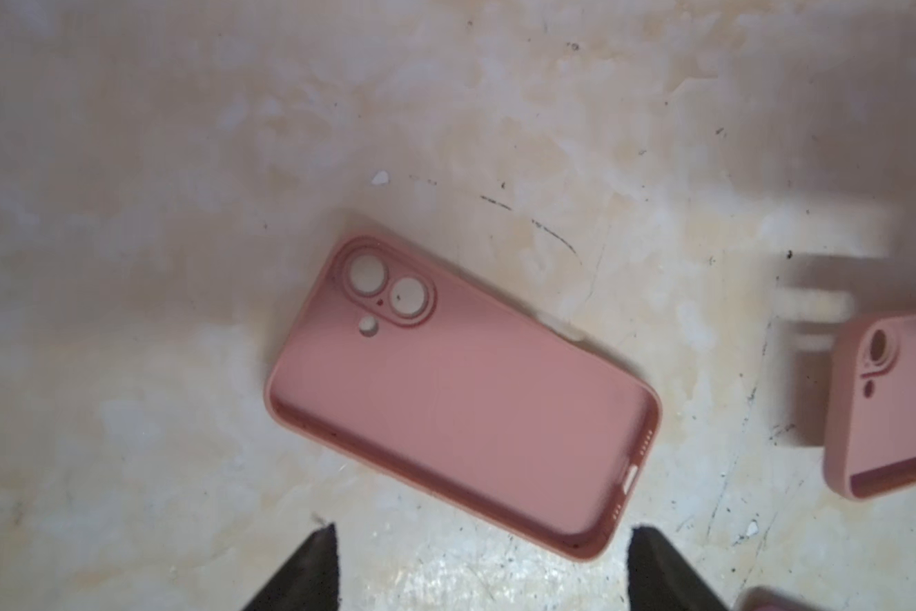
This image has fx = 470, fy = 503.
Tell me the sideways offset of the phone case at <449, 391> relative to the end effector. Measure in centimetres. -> 1.2 centimetres left
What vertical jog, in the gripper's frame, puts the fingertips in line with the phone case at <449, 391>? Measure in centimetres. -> 3.2 centimetres down
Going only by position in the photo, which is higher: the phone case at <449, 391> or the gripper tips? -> the phone case at <449, 391>
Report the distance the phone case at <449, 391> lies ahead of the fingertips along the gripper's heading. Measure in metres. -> ~0.091 metres
